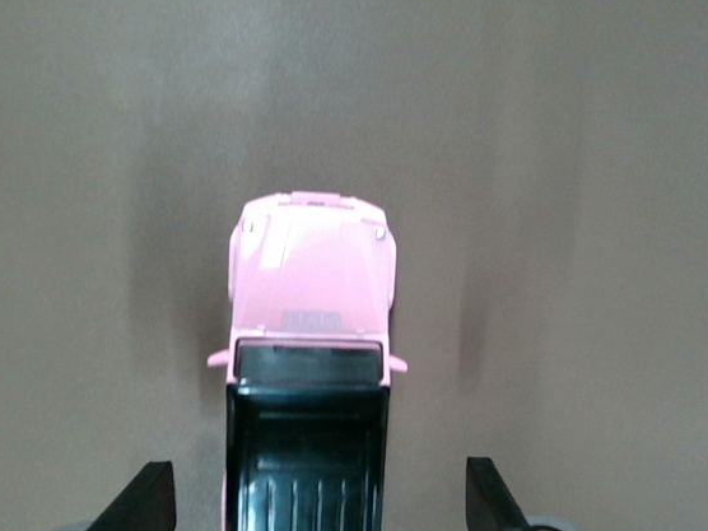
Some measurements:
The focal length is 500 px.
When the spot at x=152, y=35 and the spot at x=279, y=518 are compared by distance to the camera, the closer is the spot at x=279, y=518.
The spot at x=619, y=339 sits 19 centimeters from the camera.
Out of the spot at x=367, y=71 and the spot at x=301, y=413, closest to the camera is the spot at x=301, y=413.
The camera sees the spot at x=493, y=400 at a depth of 19 centimeters.
